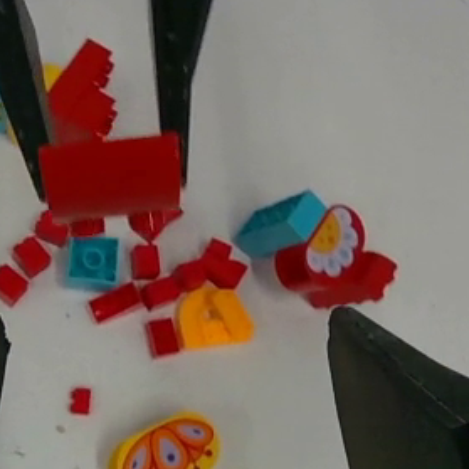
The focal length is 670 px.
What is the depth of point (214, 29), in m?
0.548
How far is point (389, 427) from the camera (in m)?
0.106
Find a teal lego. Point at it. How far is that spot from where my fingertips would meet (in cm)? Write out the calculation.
Where the fingertips would meet: pixel (166, 328), depth ≈ 14.9 cm
Teal lego: pixel (284, 224), depth ≈ 42.4 cm
Ahead = object depth - fingertip depth = 42.4 - 14.9 = 27.5 cm
Right of the fingertips ≈ 6.5 cm
Down from the fingertips ≈ -3.0 cm
Straight-line distance = sqrt(ahead^2 + right^2 + down^2) = sqrt(27.5^2 + 6.5^2 + (-3.0)^2) = 28.4 cm
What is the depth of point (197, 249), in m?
0.467
